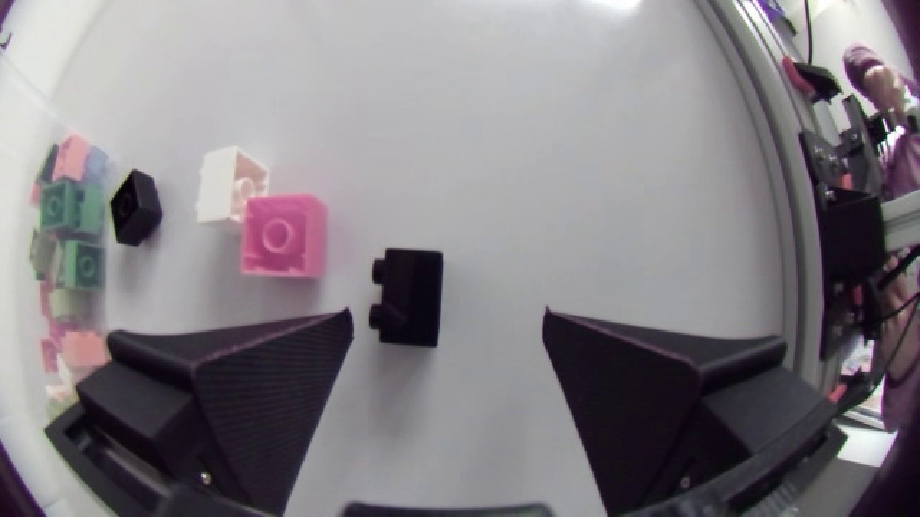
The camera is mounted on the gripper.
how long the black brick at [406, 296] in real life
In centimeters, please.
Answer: Approx. 3.1 centimeters
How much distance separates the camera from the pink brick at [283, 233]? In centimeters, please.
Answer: Approx. 11.9 centimeters
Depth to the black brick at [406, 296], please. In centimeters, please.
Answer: Approx. 10.4 centimeters
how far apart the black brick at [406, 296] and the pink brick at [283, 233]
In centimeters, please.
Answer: Approx. 5.8 centimeters
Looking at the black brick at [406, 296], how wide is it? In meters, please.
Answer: Approx. 0.019 meters
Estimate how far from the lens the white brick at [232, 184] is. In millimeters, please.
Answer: Approx. 110 millimeters
